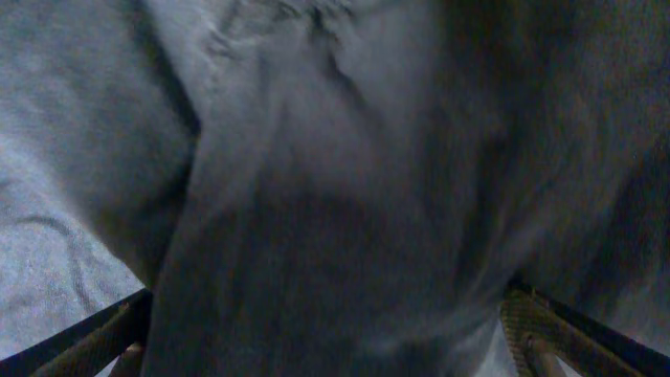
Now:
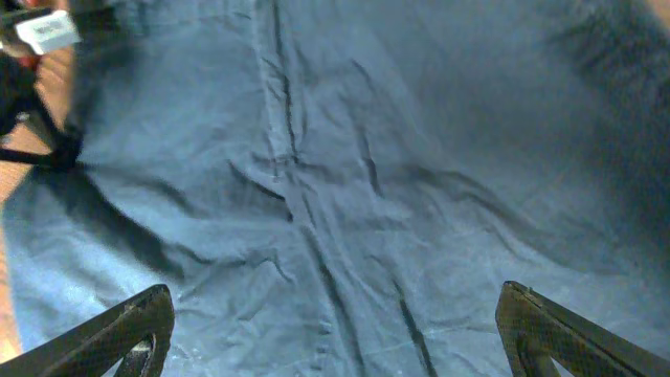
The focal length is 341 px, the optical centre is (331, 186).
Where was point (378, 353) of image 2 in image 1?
out of view
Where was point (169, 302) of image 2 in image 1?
on the gripper
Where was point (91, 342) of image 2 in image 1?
on the gripper
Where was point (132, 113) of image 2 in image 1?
out of view
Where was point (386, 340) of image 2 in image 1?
out of view
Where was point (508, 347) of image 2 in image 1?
on the gripper
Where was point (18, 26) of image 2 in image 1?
out of view
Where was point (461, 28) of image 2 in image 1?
out of view
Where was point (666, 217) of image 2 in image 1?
out of view
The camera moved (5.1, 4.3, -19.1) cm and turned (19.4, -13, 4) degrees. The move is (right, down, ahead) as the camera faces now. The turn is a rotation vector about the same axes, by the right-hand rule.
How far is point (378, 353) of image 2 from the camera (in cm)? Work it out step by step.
In image 1: out of view, so can't triangulate
Depth ≈ 24.5 cm
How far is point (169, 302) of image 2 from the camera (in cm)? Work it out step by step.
In image 1: it moves with the camera, so can't triangulate
Depth ≈ 9.8 cm
